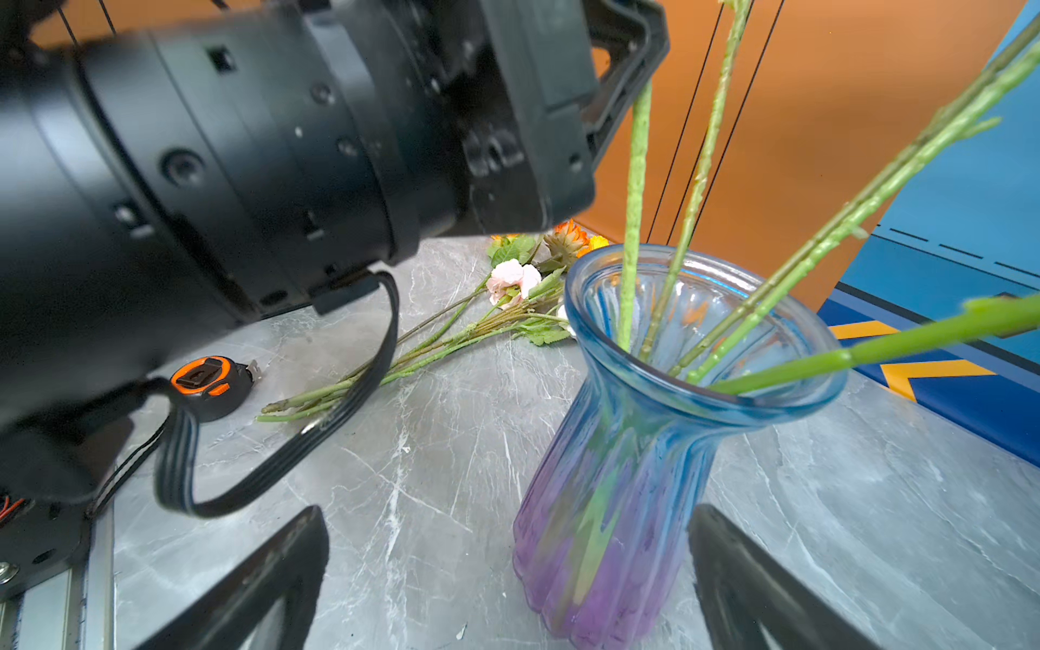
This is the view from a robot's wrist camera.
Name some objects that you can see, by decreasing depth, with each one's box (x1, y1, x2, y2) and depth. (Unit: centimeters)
pink white flower: [486, 259, 542, 309], 48.4 cm
blue purple glass vase: [514, 246, 846, 650], 17.9 cm

